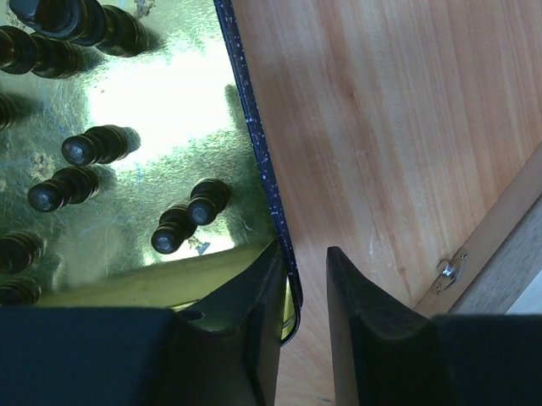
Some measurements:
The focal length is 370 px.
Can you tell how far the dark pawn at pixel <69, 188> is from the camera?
0.152 m.
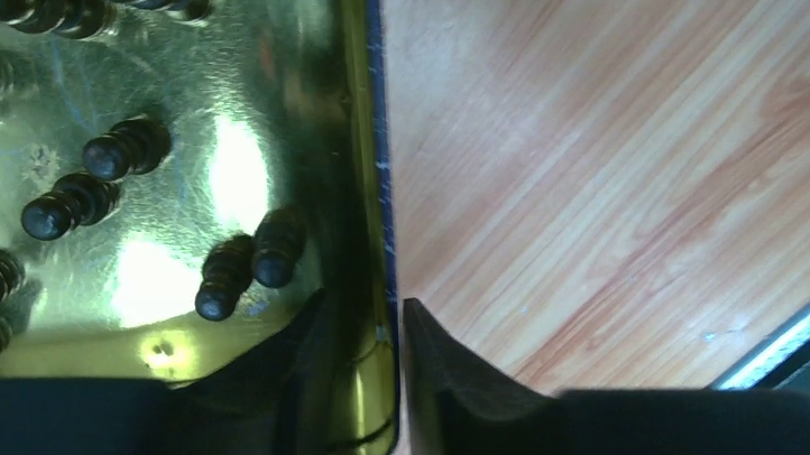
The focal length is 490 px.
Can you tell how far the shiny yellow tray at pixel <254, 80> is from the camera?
0.136 m.
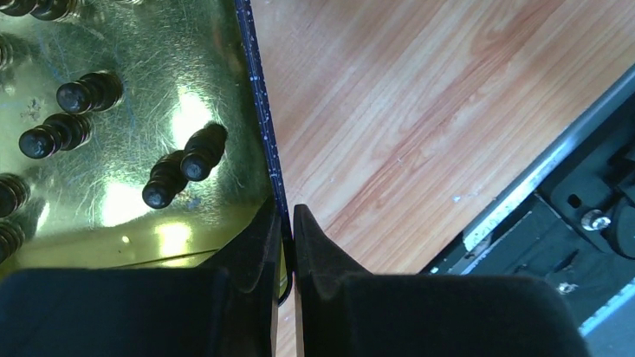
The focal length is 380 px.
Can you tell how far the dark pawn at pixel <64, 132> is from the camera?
0.150 m.
